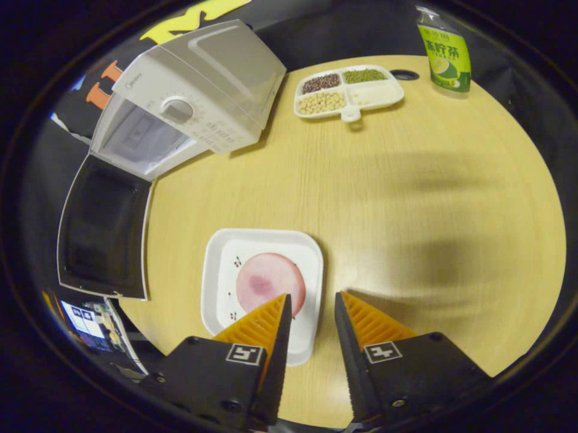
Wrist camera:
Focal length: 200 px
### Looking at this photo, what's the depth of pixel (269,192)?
23.2 cm.

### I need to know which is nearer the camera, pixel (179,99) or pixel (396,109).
Pixel (179,99).

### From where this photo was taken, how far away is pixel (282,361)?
7.3 cm.

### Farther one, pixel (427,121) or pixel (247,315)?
Pixel (427,121).

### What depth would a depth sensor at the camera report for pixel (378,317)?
9.6 cm.

